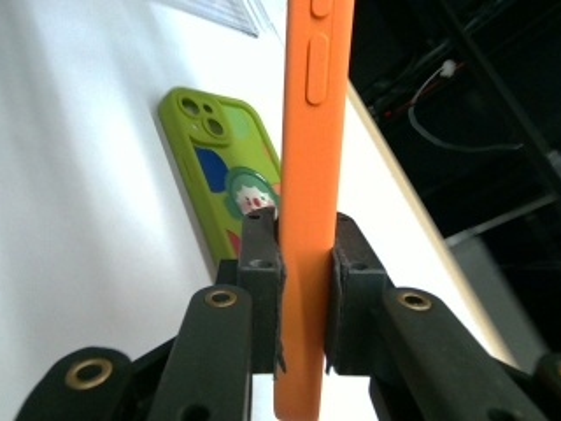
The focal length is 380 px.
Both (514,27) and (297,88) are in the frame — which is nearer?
(297,88)

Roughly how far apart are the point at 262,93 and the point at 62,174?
18.9 cm

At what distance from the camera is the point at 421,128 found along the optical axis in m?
1.515

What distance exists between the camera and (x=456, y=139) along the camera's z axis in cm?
143.4

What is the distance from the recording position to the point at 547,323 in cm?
153.5

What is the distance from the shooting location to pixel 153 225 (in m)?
0.178

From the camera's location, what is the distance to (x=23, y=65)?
16.9 cm

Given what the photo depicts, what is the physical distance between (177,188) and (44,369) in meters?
0.104

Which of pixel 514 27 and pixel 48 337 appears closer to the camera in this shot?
pixel 48 337

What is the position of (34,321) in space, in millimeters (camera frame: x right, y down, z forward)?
(-85, 38, 125)

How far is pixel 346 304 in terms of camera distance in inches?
2.71

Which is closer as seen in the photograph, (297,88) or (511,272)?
(297,88)

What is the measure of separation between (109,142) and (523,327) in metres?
1.747

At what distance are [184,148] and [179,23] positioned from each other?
130 mm

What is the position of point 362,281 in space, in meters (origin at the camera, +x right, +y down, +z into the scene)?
(0.014, 0.013, 0.068)

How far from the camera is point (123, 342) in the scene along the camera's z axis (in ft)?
0.469

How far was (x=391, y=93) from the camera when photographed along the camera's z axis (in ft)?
5.136
